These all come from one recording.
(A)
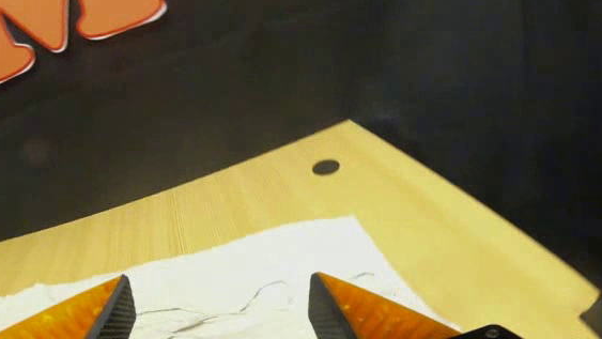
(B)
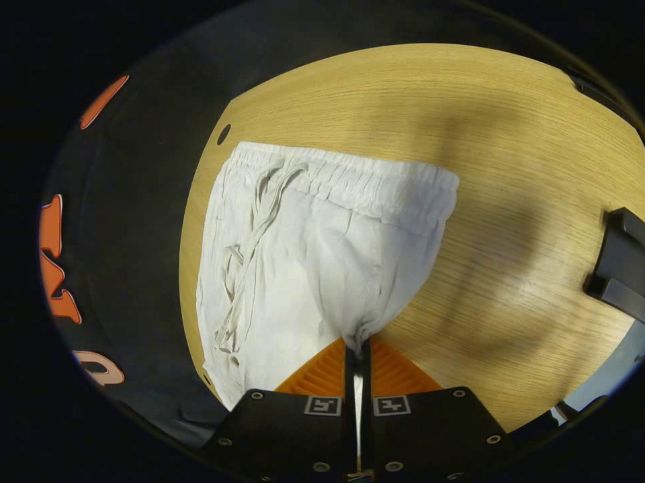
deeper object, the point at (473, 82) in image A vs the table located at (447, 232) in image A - the point at (473, 82) in image A
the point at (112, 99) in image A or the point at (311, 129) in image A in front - the point at (112, 99) in image A
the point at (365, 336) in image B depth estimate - 12 cm
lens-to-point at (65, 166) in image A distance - 56 cm
